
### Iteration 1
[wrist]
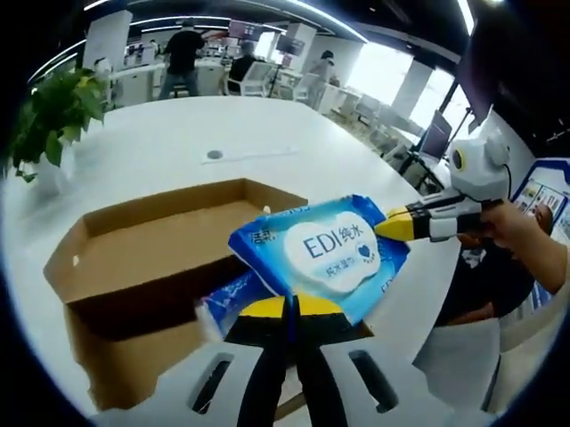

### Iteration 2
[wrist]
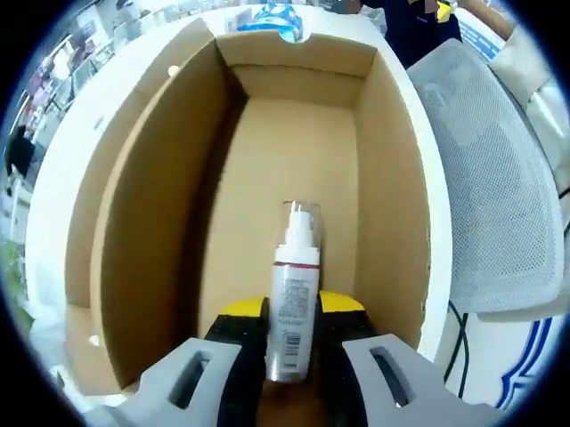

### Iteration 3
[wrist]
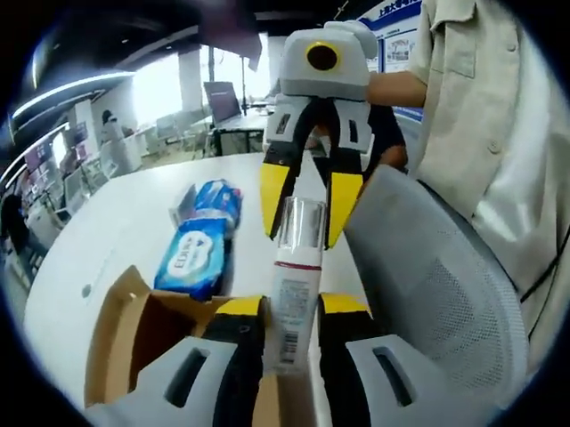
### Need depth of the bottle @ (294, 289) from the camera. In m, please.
0.10

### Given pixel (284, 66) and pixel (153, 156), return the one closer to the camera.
pixel (284, 66)

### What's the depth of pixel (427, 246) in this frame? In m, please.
0.22

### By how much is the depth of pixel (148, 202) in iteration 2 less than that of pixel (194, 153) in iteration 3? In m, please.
2.19

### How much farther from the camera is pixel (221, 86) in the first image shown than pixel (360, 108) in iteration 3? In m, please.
2.07

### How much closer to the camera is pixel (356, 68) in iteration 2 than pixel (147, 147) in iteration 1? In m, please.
0.23

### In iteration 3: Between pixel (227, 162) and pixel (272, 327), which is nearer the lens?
pixel (272, 327)

